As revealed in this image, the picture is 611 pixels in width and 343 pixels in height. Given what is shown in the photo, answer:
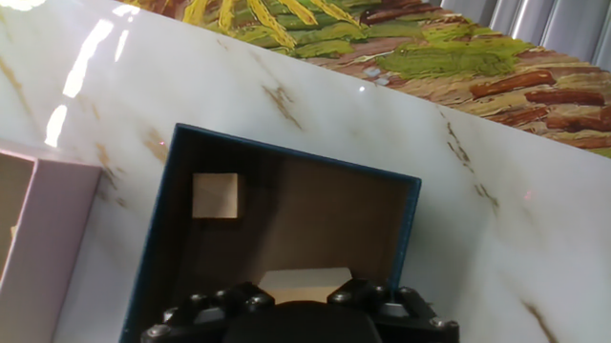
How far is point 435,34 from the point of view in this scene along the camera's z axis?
12.54 inches

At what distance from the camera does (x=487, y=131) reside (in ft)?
1.027

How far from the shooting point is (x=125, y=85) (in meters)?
0.328

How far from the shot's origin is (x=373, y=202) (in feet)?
1.024

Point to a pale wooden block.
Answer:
(303, 283)

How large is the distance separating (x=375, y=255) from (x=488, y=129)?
123 millimetres

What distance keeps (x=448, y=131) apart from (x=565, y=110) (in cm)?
8.5

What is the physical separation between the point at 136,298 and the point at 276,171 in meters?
0.125

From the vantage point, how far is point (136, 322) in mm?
245

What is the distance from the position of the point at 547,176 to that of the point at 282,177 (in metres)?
0.190

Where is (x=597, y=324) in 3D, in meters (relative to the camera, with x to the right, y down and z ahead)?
(0.203, 0.110, 0.303)

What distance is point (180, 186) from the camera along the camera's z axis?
0.278m

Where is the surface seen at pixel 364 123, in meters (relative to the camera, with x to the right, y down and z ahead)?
(0.041, -0.033, 0.318)

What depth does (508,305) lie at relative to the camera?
30.6 centimetres

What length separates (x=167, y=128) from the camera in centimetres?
32.5
